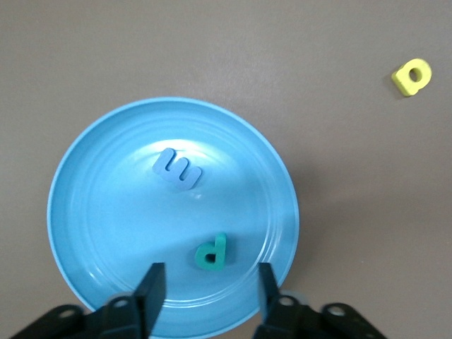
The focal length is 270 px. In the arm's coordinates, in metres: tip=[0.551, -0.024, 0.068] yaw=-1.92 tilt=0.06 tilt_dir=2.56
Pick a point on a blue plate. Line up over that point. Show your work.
Blue plate: pixel (121, 217)
Where the gripper would land: (217, 235)
Offset right in the image ≈ -0.080 m
Offset up in the image ≈ 0.016 m
Image right, in the arm's axes = (cos(yaw), sin(yaw)) = (cos(-1.92), sin(-1.92)) = (-0.342, -0.940)
Image up, in the arm's axes = (-sin(yaw), cos(yaw)) = (0.940, -0.342)
Move = offset right × image right + offset up × image up = -0.080 × (-0.342, -0.940) + 0.016 × (0.940, -0.342) = (0.042, 0.070) m
Goal = tip + move = (0.551, -0.024) + (0.042, 0.070) = (0.593, 0.046) m
Length of the move = √(0.042² + 0.070²) = 0.082 m
Lined up before moving (within 0.02 m)? 0.082 ≥ 0.02, so no
